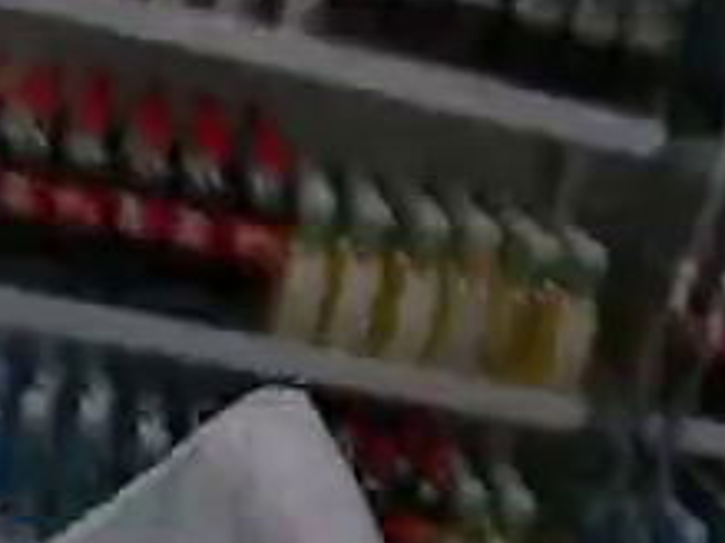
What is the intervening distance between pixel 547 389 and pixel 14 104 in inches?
29.73

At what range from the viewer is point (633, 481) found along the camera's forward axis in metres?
1.38

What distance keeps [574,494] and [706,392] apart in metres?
0.23

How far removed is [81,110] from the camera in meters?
1.33

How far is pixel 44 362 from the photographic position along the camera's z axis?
1.43m

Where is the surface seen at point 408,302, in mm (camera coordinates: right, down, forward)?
(55, 42, 1382)

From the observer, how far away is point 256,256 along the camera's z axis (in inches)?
52.57

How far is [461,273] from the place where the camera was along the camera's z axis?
4.603 ft

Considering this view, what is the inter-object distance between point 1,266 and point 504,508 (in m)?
0.73

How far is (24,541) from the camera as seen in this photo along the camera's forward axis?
134.5 cm

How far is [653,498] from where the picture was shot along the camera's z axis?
1.37 metres

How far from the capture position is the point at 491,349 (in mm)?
1426

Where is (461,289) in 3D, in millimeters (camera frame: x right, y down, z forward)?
(122, 26, 1395)

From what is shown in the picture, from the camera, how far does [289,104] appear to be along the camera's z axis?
1.63m

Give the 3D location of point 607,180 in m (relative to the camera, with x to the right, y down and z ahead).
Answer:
(0.372, -0.134, 1.741)

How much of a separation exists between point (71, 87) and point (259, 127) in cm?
24.5

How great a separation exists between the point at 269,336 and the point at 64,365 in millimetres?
303

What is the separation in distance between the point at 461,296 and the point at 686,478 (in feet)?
1.75
